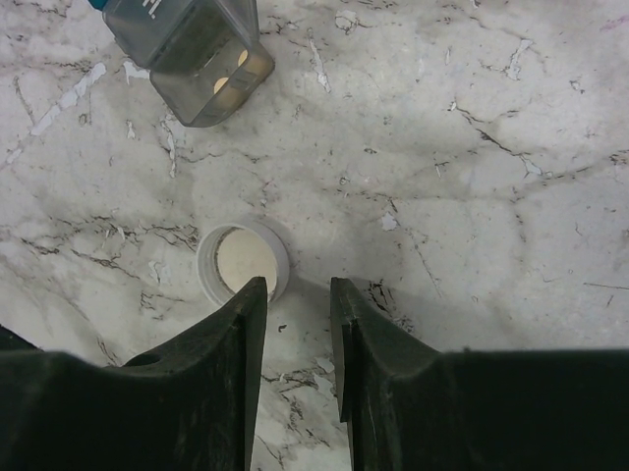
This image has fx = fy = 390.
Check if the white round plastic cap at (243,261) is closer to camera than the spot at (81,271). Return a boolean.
True
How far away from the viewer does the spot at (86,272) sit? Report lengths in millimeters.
~207 mm
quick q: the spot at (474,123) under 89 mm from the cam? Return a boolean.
False
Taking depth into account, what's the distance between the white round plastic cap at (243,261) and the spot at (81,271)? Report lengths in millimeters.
~104 mm
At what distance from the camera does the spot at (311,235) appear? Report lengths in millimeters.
~156 mm
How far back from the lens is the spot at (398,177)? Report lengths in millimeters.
~140 mm
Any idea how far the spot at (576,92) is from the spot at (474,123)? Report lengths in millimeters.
~30 mm
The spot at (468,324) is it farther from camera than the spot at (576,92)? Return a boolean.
True
